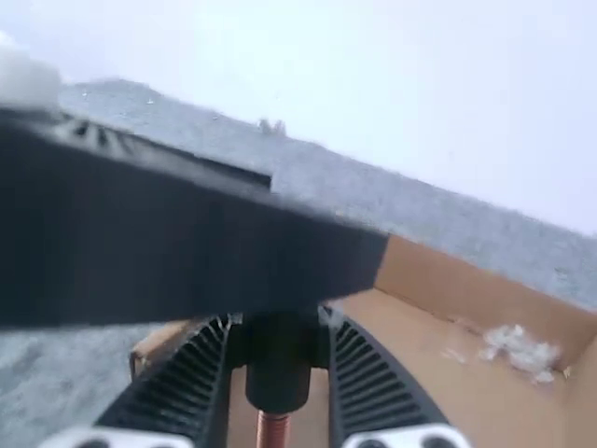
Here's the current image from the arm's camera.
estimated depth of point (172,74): 53 cm.
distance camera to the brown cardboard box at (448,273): 23 cm.
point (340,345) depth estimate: 10 cm.
